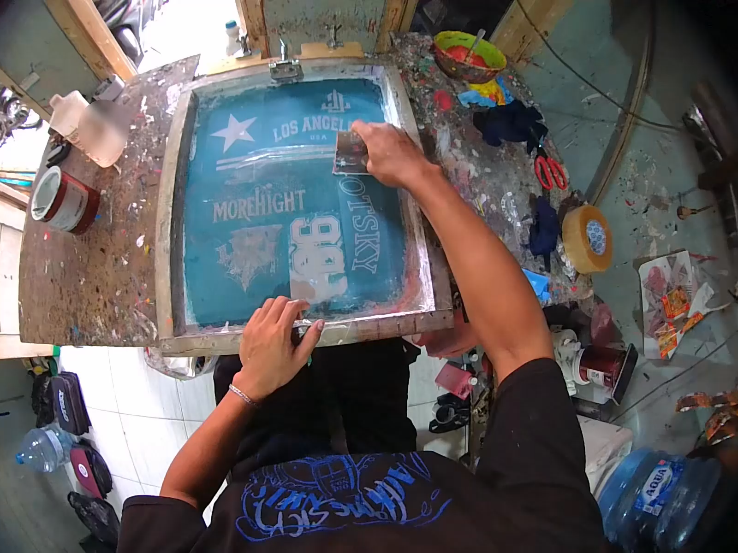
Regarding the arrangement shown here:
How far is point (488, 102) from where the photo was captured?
53.3cm

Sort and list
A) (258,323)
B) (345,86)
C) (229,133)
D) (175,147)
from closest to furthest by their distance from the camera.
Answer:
1. (258,323)
2. (175,147)
3. (229,133)
4. (345,86)

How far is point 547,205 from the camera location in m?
0.50

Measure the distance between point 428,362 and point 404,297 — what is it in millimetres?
719

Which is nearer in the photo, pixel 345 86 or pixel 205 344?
pixel 205 344

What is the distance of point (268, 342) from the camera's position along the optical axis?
333mm

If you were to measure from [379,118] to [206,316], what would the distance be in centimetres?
48.1

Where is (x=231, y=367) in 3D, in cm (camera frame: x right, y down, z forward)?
(-23.2, 15.4, 42.4)

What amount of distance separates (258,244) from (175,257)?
143mm

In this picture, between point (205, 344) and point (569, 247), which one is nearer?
point (205, 344)

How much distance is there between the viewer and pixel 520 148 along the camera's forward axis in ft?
1.79

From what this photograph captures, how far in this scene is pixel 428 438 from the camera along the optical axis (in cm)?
102.1

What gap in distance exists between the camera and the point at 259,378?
1.059ft

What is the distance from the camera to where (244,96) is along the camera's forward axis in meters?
0.46

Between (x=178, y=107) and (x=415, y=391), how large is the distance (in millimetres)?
1178

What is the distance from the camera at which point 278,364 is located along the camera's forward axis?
32.9 cm

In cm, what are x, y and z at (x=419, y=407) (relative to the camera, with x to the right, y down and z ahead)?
(21.0, 52.2, 104.5)

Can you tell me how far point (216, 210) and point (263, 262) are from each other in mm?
127

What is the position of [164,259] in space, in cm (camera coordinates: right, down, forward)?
(-31.7, -2.9, 36.0)

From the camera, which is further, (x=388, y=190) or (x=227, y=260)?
(x=388, y=190)

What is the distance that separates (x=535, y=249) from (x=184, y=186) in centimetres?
67.1

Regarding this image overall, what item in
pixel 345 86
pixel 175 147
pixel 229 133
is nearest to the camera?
pixel 175 147

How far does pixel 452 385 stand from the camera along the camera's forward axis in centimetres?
91.9
